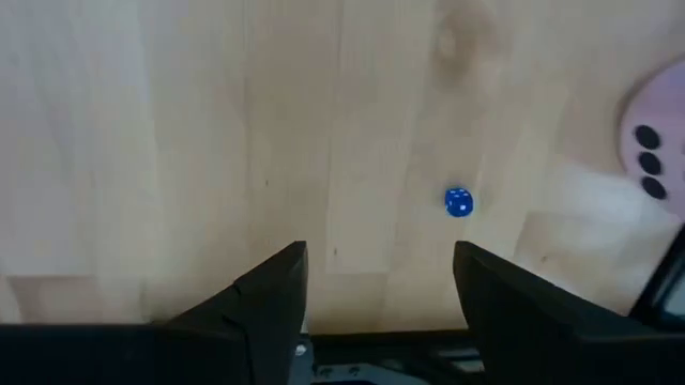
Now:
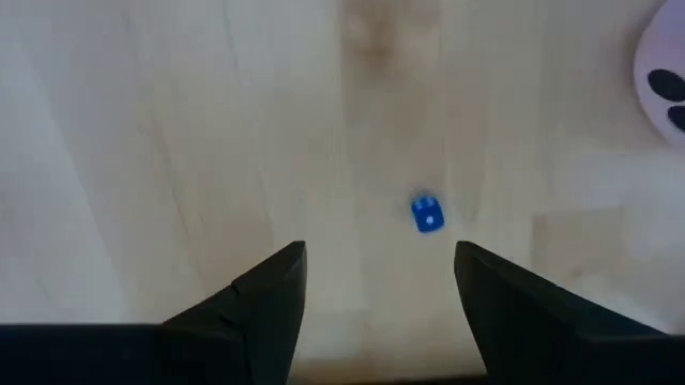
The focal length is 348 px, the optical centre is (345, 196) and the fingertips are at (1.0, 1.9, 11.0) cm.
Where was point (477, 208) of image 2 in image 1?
[492, 200]
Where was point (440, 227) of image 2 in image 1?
[468, 213]
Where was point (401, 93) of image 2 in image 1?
[465, 103]
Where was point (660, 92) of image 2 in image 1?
[641, 141]
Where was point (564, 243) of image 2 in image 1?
[543, 235]
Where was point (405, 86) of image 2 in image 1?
[469, 98]
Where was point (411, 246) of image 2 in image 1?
[439, 225]
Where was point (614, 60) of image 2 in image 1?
[614, 109]
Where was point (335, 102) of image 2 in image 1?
[413, 100]
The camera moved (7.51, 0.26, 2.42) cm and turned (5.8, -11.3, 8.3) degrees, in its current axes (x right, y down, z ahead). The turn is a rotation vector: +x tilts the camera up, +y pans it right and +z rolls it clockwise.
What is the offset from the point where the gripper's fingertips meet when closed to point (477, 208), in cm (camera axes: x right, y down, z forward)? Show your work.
Match in image 1: (492, 200)
Lens distortion: small
Without the rotation = (492, 200) rotated by (-5.8, 11.3, -8.3) degrees = (584, 209)
Parallax in x = 584 − 477 = 107 px
Pixels from centre = 584 − 345 = 239 px
Depth = (focal length × move right − pixels from centre × move ahead) ÷ parallax = (348 × 7.51 − 239 × 2.42) ÷ 107 = (2613.48 − 578.38) ÷ 107 = 2035.1 ÷ 107 = 19.0 cm
Right of the camera = (x − centre x) × depth ÷ focal length = (477 − 345) × 19.0 ÷ 348 = 7.2 cm
Down from the camera = (y − centre y) × depth ÷ focal length = (208 − 196) × 19.0 ÷ 348 = 0.7 cm
From the fingertips = (right, down, depth) − fingertips = (7.2, 0.7, 19.0) − (1.0, 1.9, 11.0) = (6.2, -1.2, 8.0) cm
Would closing now pinch that exact spot? no
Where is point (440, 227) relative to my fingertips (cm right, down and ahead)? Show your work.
Match in image 1: (468, 213)
Lens distortion: small
Without the rotation = (468, 213) rotated by (-5.8, 11.3, -8.3) degrees = (557, 227)
Parallax in x = 557 − 440 = 117 px
Pixels from centre = 557 − 345 = 212 px
Depth = (focal length × move right − pixels from centre × move ahead) ÷ parallax = (348 × 7.51 − 212 × 2.42) ÷ 117 = (2613.48 − 513.04) ÷ 117 = 2100.44 ÷ 117 = 18.0 cm
Right of the camera = (x − centre x) × depth ÷ focal length = (440 − 345) × 18.0 ÷ 348 = 4.9 cm
Down from the camera = (y − centre y) × depth ÷ focal length = (227 − 196) × 18.0 ÷ 348 = 1.6 cm
From the fingertips = (right, down, depth) − fingertips = (4.9, 1.6, 18.0) − (1.0, 1.9, 11.0) = (3.9, -0.3, 7.0) cm
Would closing now pinch that exact spot? no
